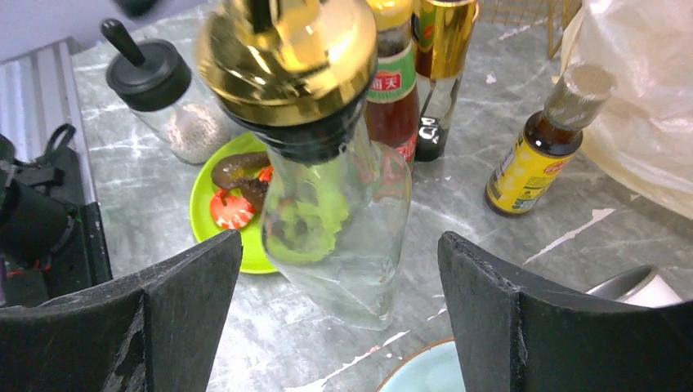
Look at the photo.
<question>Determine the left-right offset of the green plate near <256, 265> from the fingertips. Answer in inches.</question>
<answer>left 3.1in</answer>
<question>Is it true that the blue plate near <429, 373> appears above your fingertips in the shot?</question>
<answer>no</answer>
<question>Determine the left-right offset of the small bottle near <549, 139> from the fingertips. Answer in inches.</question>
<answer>right 5.2in</answer>
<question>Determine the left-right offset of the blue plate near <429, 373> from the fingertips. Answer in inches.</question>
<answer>right 2.4in</answer>
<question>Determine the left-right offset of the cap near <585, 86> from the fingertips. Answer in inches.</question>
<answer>right 5.2in</answer>
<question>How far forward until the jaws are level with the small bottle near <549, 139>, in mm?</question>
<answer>approx. 91mm</answer>
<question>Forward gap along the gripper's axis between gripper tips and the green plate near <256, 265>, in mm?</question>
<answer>approx. 70mm</answer>
